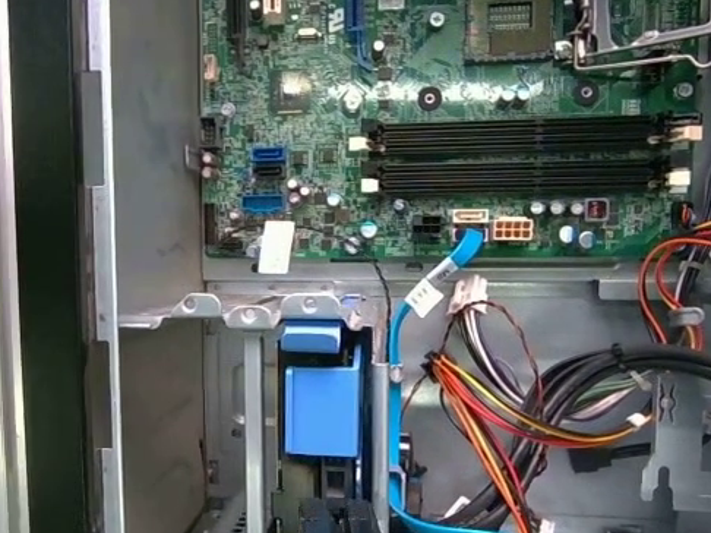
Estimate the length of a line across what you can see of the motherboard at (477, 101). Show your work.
True size ~ 24.5 cm
Edges: (202, 101), (697, 101)
Apparent size = 697 - 202 = 495 px
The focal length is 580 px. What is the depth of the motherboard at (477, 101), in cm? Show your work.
Depth = focal length * true size / apparent size = 580 * 24.5 / 495 = 28.7 cm
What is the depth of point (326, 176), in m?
0.304
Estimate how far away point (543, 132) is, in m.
0.282
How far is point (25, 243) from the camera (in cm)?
16.3
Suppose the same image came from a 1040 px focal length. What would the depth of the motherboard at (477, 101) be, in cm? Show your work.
Depth = focal length * true size / apparent size = 1040 * 24.5 / 495 = 51.5 cm
